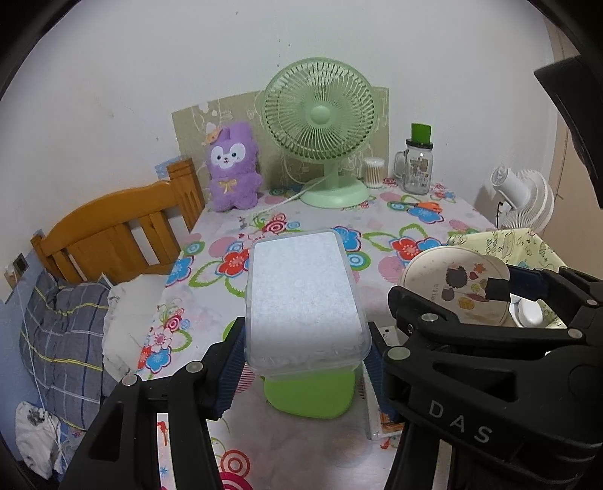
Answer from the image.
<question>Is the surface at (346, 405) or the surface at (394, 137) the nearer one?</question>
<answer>The surface at (346, 405).</answer>
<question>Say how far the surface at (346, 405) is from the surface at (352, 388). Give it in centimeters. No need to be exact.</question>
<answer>Around 2 centimetres.</answer>
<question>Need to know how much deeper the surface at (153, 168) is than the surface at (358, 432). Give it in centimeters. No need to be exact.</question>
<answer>Around 36 centimetres.</answer>
